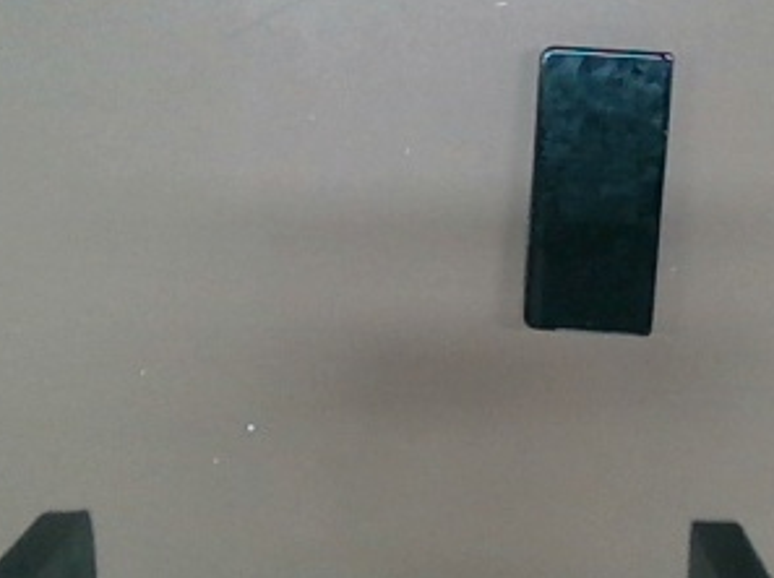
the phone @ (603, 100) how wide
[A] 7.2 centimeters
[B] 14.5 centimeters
[A] 7.2 centimeters
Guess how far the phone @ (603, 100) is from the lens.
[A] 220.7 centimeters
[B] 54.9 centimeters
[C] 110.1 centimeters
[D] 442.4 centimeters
[B] 54.9 centimeters
